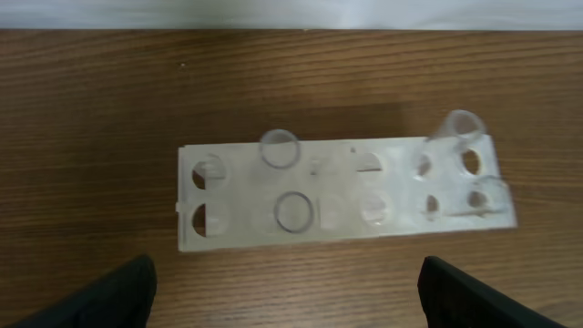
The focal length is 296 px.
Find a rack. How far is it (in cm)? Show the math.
Pixel: (337, 197)
Endpoints: (178, 192), (498, 167)
Size in the image = sqrt((498 - 178)^2 + (192 - 167)^2) = 321 px
Physical size ≈ 18.3 cm
Depth = focal length * physical size / size in the image = 296 * 18.3 / 321 = 16.9 cm
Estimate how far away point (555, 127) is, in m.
0.287
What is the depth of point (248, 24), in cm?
27.3
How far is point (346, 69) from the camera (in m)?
0.277
